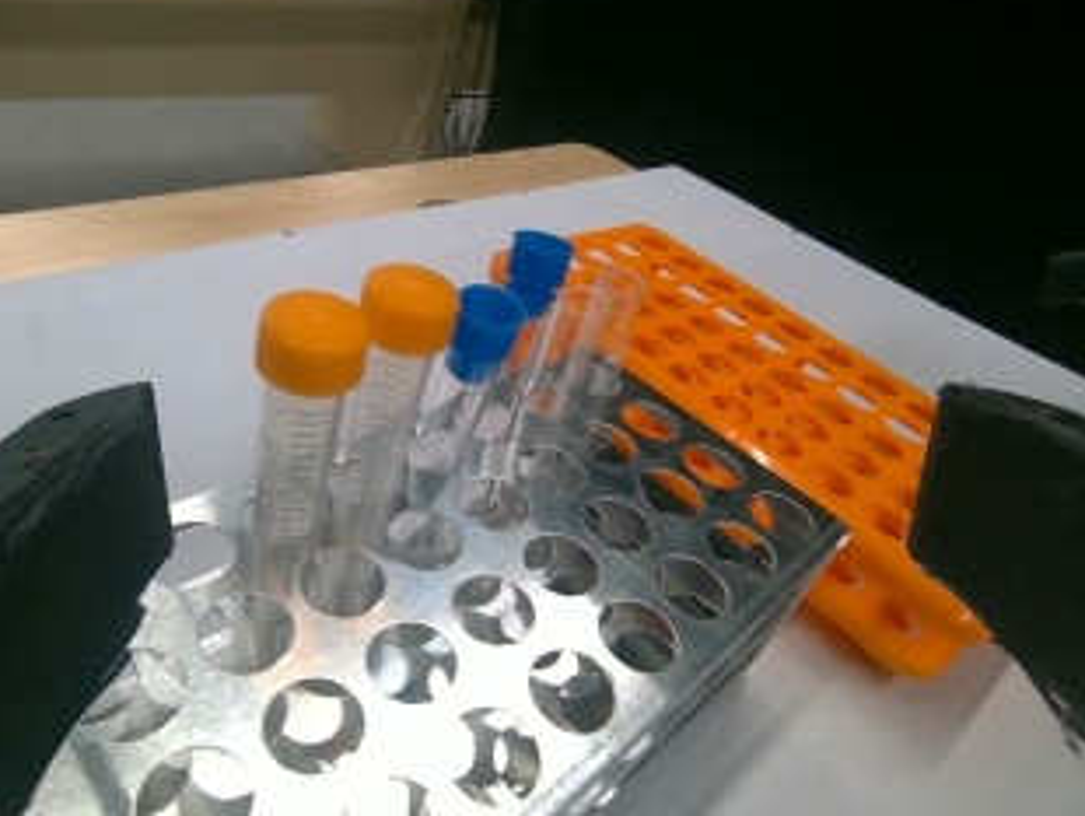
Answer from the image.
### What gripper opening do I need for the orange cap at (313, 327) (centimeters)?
1.9 cm

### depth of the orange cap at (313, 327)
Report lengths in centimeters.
13.8 cm

